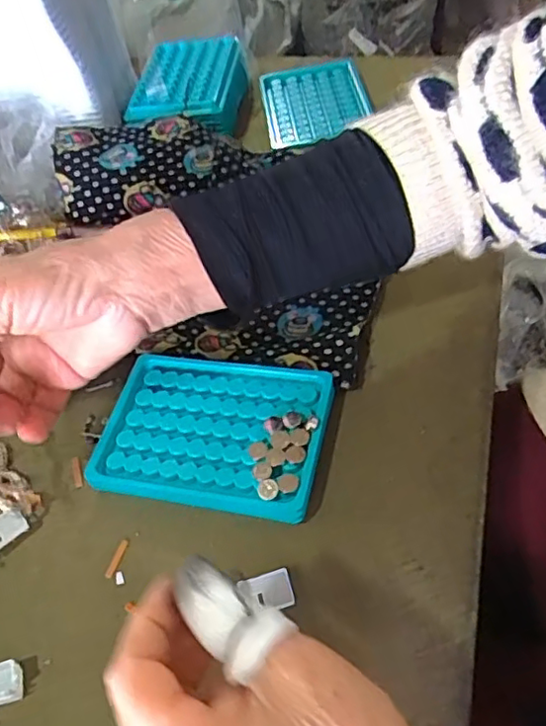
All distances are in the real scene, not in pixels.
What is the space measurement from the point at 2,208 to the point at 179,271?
0.784 feet

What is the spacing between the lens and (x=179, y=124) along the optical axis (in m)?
0.54

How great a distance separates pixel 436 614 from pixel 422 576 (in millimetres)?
20

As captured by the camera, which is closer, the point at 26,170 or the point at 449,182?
the point at 449,182

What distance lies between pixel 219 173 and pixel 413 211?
0.22 meters

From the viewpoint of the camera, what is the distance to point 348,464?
0.36 metres

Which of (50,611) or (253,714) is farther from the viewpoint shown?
(50,611)

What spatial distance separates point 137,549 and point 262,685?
16.7 cm

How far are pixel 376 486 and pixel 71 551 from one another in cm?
17.9

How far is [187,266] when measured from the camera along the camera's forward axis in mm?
320

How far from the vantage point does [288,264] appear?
33.8cm

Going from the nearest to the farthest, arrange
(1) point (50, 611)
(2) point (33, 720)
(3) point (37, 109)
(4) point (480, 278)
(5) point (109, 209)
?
(2) point (33, 720)
(1) point (50, 611)
(4) point (480, 278)
(5) point (109, 209)
(3) point (37, 109)

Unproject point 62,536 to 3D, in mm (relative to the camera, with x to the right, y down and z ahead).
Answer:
(-122, 102, 357)

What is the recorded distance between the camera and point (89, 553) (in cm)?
34.8

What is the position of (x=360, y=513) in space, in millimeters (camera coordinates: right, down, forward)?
(49, 85, 336)

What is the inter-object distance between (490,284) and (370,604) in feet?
0.78

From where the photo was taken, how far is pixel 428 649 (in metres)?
0.29

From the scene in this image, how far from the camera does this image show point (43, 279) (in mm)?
295

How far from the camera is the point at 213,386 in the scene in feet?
1.28

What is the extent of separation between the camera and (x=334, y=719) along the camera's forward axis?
0.604 ft

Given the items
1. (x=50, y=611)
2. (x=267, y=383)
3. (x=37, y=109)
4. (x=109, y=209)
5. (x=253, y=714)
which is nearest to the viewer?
(x=253, y=714)

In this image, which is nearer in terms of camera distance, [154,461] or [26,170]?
[154,461]

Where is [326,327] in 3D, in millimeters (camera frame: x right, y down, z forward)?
(38, -24, 418)
